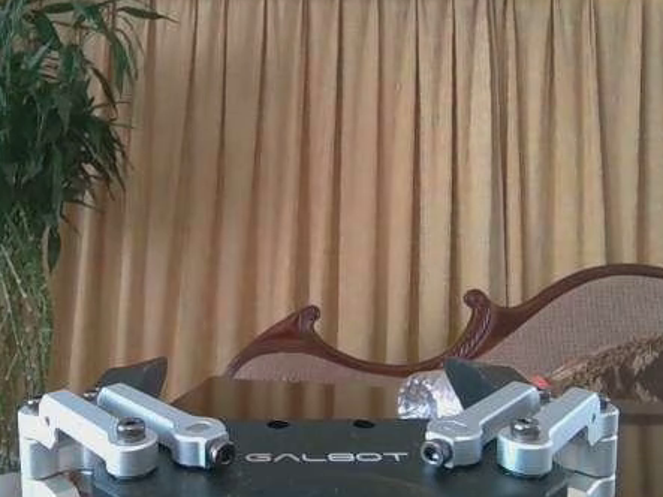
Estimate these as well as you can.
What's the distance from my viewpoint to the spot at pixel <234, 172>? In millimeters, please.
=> It's roughly 2584 mm from the lens.
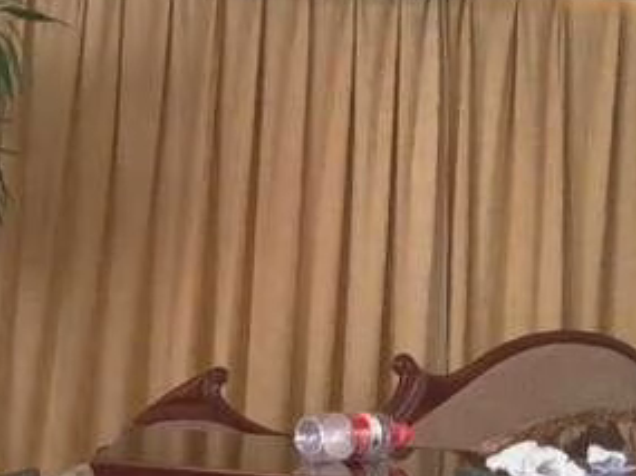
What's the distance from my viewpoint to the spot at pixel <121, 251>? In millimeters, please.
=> It's roughly 3132 mm from the lens.
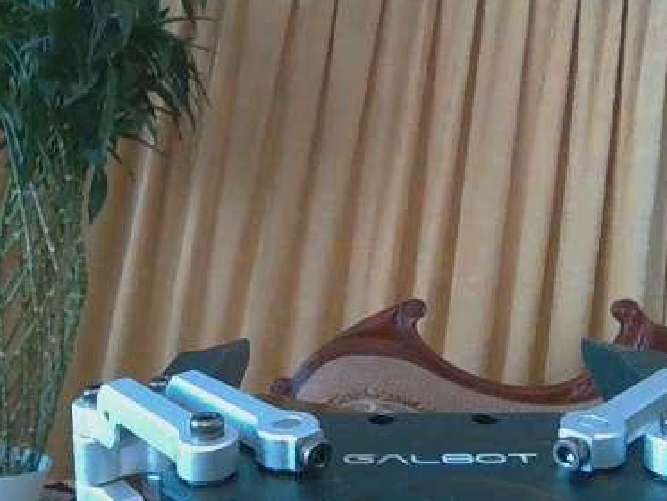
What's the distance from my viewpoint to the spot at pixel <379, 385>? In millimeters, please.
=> It's roughly 1802 mm from the lens.
